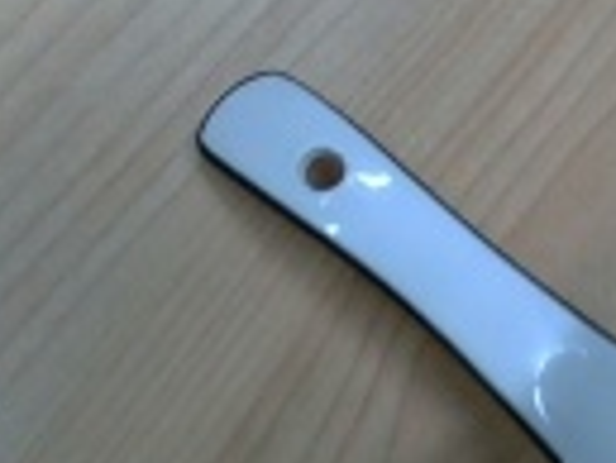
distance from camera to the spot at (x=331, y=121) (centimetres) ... 14
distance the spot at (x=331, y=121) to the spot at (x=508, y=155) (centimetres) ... 3
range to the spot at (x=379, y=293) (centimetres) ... 15
